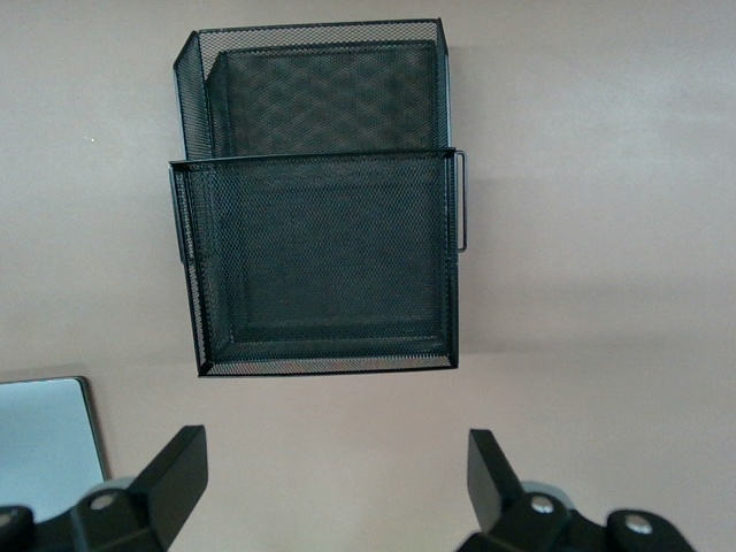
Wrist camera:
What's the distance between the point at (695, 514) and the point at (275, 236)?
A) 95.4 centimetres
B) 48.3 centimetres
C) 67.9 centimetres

C

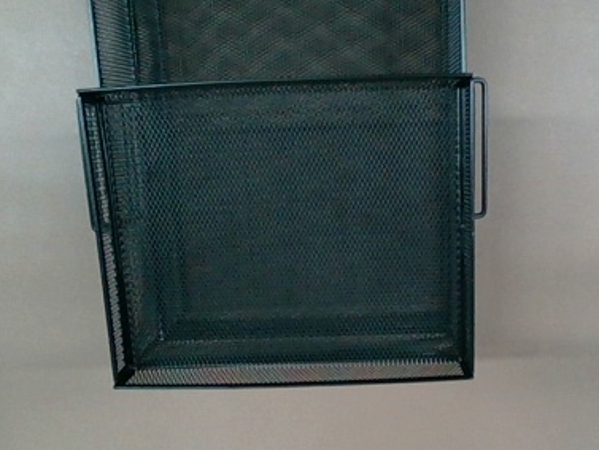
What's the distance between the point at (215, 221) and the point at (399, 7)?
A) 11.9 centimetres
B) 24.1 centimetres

B

